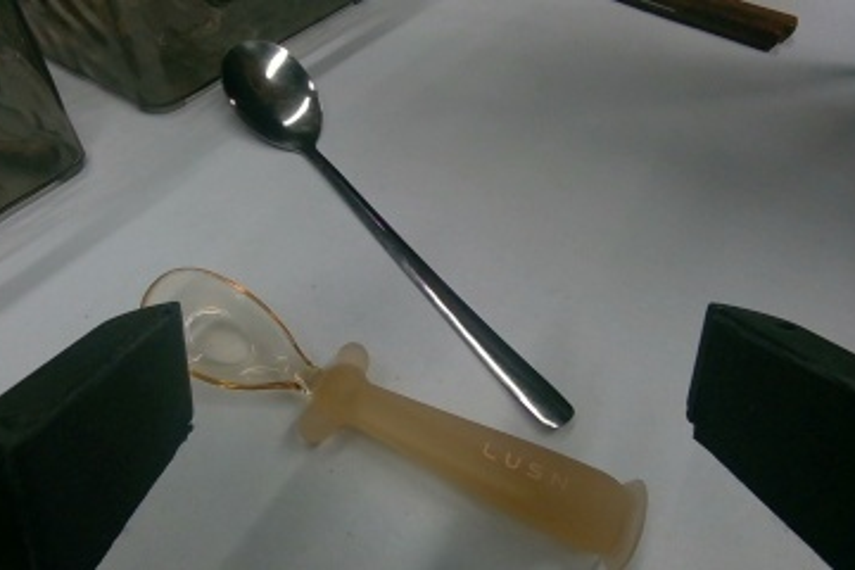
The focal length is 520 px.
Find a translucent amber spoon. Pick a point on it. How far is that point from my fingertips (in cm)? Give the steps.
Where the fingertips would meet: at (438, 314), depth ≈ 11.2 cm
Translucent amber spoon: at (537, 483), depth ≈ 11.2 cm
Forward = object depth - fingertip depth = 11.2 - 11.2 = 0.0 cm
Right of the fingertips ≈ 2.2 cm
Down from the fingertips ≈ 3.7 cm
Total distance = sqrt(forward^2 + right^2 + down^2) = sqrt(0.0^2 + 2.2^2 + 3.7^2) = 4.3 cm
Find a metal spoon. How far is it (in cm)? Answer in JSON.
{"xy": [271, 91], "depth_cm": 19.6}
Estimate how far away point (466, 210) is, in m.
0.19
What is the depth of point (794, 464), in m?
0.06
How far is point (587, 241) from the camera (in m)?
0.18
